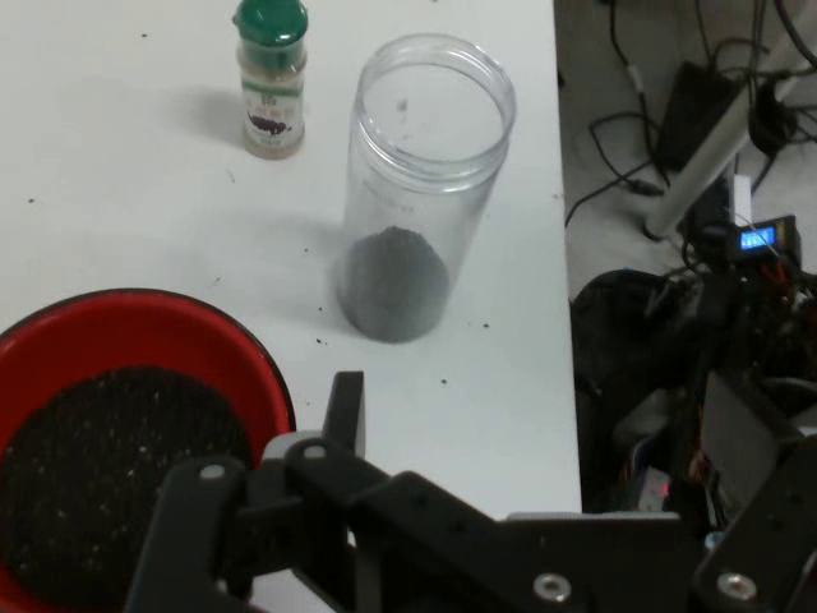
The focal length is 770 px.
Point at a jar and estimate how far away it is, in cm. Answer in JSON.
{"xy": [427, 192], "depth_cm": 30.4}
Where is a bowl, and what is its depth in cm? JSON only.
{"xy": [155, 325], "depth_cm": 38.3}
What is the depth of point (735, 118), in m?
0.893
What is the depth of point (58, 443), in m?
0.369
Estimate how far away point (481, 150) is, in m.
0.306
